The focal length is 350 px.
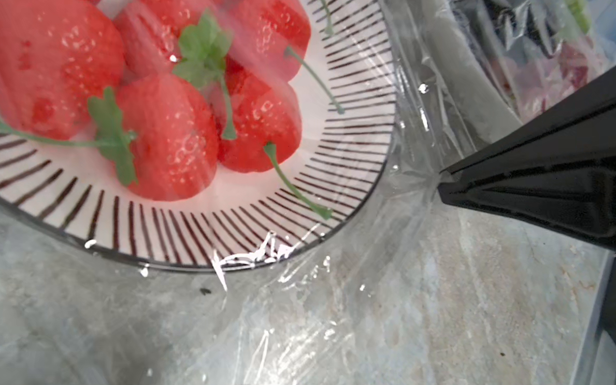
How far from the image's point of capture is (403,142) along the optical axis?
0.770 feet

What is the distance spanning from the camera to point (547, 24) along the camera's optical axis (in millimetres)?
275

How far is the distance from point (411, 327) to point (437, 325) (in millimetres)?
20

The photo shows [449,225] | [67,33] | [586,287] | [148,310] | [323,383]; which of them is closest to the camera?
[67,33]

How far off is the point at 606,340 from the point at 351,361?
25.0 cm

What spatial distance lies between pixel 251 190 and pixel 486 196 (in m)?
0.120

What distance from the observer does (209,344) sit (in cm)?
12.5

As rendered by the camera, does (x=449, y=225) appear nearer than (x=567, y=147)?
No

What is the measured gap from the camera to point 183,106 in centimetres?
10.3

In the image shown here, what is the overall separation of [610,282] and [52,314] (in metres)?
0.402

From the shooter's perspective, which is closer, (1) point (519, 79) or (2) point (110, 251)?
(2) point (110, 251)

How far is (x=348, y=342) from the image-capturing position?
165mm

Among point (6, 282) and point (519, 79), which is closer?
point (6, 282)

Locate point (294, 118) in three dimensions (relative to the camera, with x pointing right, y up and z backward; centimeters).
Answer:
(-0.7, 2.6, -13.6)

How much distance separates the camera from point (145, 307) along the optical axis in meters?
0.115

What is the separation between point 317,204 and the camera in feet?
0.488

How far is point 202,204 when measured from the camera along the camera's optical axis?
123 millimetres

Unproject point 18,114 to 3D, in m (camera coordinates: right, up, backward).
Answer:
(-0.084, 0.022, -0.087)

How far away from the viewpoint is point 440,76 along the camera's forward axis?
0.283m

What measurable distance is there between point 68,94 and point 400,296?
17.3 cm

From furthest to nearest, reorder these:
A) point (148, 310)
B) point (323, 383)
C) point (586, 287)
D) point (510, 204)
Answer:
point (586, 287), point (510, 204), point (323, 383), point (148, 310)

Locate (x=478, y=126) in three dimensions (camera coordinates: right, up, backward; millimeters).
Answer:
(106, 39, -255)

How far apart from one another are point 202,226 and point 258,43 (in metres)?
0.068
